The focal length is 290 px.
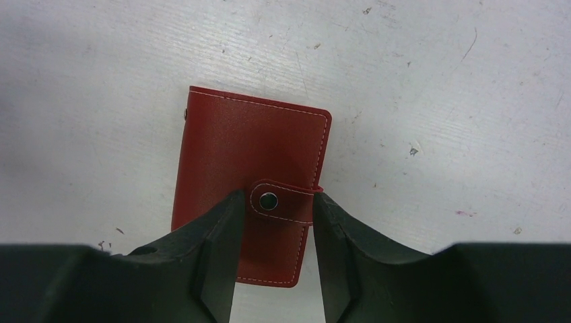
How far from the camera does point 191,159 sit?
0.154 m

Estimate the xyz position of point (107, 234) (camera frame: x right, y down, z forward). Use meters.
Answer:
(-0.108, 0.045, 0.179)

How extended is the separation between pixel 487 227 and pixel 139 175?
0.738 feet

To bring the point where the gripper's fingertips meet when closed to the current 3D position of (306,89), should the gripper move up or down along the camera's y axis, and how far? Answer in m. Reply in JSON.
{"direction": "up", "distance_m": 0.059}

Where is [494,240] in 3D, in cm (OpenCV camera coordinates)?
(14.2, 5.4, 19.4)

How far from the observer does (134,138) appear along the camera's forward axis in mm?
168

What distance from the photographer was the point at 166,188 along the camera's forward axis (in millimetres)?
175

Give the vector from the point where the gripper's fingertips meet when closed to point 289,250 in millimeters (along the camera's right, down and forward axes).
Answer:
(6, 32, 15)

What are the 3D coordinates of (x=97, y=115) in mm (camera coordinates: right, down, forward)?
(-106, -26, 165)

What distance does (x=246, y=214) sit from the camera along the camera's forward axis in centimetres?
15.7

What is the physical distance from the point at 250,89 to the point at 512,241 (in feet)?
0.658

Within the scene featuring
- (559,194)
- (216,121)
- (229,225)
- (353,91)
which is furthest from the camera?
(559,194)

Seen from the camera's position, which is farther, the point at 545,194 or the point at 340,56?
the point at 545,194

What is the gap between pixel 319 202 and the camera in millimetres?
125

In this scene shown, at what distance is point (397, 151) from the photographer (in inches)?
7.04

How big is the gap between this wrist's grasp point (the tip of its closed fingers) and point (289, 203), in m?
0.011

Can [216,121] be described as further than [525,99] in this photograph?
No

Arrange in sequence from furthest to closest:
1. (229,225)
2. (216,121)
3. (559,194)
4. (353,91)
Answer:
1. (559,194)
2. (353,91)
3. (216,121)
4. (229,225)

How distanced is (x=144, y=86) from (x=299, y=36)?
0.092 m

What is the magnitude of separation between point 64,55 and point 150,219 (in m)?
0.103

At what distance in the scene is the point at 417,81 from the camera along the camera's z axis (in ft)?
0.562

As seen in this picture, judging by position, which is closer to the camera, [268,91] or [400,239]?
[268,91]

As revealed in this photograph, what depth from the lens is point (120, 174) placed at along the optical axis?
17.2cm

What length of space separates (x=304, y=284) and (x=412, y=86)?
14.2 cm

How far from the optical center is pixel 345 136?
175 mm

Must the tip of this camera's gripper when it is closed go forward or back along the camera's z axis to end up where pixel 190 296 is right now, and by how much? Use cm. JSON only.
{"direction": "back", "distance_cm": 8.8}
